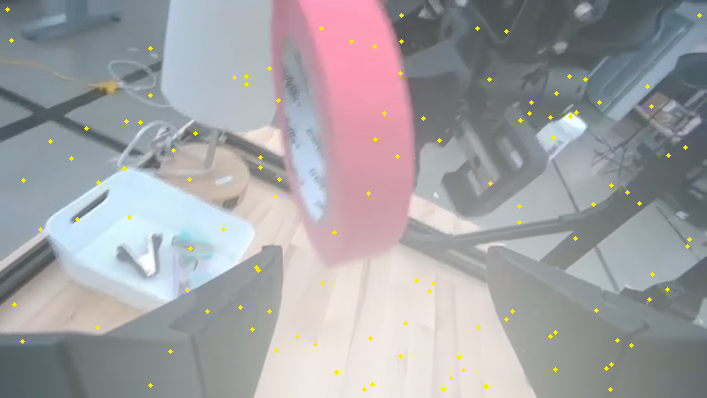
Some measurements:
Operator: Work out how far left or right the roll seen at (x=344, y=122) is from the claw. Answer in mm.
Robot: 14 mm left
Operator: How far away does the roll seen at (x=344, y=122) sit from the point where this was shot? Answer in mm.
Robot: 106 mm
